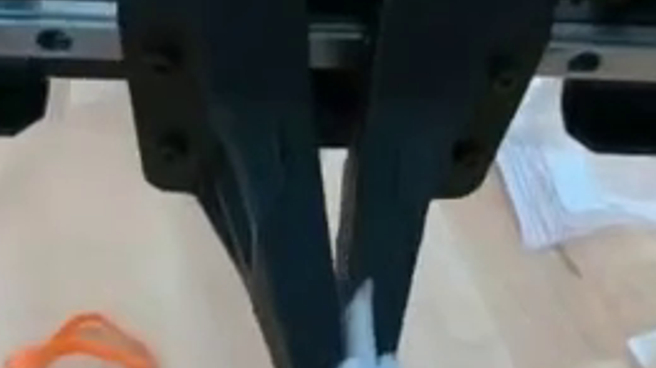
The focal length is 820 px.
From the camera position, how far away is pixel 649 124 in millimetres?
192

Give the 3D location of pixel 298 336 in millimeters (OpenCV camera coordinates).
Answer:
(-4, 23, 118)

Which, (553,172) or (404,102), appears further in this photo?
(553,172)

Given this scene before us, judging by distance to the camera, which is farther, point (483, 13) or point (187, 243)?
point (187, 243)

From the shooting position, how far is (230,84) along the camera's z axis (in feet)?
0.435

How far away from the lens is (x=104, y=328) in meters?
0.354

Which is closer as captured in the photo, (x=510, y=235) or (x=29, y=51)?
(x=29, y=51)

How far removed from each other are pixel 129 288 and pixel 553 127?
23.8 cm

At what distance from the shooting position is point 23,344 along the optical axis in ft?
1.145

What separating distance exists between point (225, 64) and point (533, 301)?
0.258m

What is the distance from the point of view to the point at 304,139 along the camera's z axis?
0.431ft

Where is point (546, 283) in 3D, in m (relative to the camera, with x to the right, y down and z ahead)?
(0.097, 0.045, 0.364)

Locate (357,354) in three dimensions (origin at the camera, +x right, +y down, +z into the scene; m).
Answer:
(0.004, 0.025, 0.118)

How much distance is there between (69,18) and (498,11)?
0.250 ft

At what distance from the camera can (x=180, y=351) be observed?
34.3cm

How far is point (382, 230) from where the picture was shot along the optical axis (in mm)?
128

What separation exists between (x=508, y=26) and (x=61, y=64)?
0.083 metres

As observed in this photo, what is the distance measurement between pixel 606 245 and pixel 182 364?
20.1 cm

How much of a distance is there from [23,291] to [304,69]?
0.285m

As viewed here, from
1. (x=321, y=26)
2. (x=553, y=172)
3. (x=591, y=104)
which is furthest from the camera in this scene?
(x=553, y=172)

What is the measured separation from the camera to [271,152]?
5.12 inches

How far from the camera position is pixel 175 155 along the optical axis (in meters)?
0.158

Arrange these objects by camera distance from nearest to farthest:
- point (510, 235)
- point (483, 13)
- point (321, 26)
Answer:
point (483, 13)
point (321, 26)
point (510, 235)
